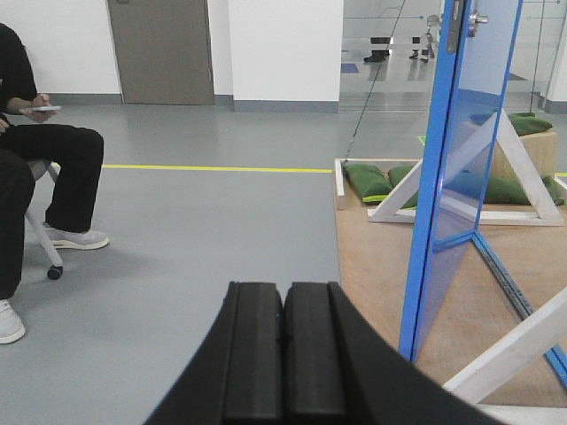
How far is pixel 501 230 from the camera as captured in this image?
1.978 metres

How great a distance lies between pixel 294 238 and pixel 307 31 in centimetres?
246.8

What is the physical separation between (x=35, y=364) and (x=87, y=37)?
3769mm

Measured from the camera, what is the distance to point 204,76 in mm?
4326

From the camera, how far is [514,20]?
1457 mm

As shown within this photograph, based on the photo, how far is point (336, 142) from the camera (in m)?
3.257

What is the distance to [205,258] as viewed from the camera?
1.857 m

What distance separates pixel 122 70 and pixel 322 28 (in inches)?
80.50

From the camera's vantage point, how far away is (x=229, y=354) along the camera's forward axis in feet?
0.283

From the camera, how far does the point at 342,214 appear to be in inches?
85.14

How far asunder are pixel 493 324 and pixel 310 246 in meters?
0.770

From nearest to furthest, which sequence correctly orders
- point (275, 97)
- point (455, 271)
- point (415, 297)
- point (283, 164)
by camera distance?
point (415, 297) < point (455, 271) < point (283, 164) < point (275, 97)

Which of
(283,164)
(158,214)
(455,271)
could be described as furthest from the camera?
(283,164)

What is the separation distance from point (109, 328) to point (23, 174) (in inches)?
22.61

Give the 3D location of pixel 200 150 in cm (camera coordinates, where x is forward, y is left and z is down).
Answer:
(317.6, 59.3, -35.8)

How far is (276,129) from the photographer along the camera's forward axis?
11.765ft

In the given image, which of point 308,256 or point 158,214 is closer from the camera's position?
point 308,256

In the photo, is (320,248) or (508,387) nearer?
(508,387)

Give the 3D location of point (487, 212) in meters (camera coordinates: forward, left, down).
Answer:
(2.082, -0.969, 0.064)

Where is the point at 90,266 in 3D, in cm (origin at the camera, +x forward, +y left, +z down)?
(182.2, 79.1, 28.0)

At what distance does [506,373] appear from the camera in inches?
39.10

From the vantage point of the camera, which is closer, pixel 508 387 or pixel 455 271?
pixel 508 387

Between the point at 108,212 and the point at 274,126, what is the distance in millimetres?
1773
